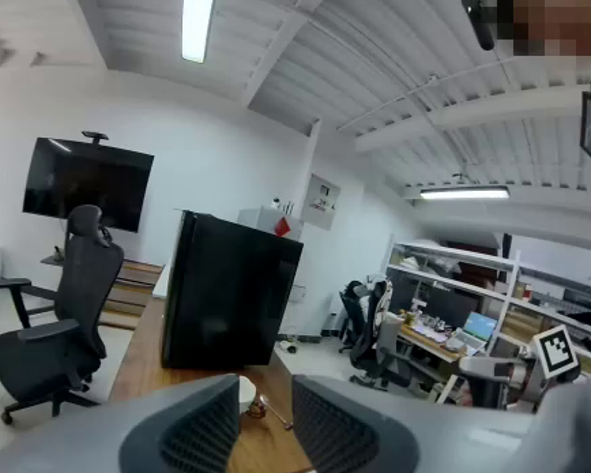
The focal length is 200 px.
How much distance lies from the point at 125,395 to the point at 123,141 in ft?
7.62

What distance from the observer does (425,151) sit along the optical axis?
251.5 cm

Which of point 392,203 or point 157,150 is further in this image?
point 392,203

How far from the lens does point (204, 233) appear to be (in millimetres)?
502

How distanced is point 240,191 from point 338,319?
88.13 inches

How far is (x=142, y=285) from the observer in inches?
64.91

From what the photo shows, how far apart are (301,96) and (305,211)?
4.298 ft

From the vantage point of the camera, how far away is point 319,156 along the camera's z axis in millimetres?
2508

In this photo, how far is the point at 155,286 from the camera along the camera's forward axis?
1042 mm

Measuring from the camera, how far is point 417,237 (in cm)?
394.8

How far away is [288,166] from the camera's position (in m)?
2.52

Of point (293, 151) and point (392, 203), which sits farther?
point (392, 203)

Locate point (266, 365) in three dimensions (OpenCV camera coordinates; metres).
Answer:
(-0.100, 0.487, 0.672)

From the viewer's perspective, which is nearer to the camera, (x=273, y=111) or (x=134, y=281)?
(x=134, y=281)

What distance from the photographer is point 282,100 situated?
2293 millimetres

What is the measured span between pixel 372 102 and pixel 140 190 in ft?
7.76

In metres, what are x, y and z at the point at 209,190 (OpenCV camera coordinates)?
(-0.899, -0.519, 2.084)

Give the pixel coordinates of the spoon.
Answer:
(263, 400)
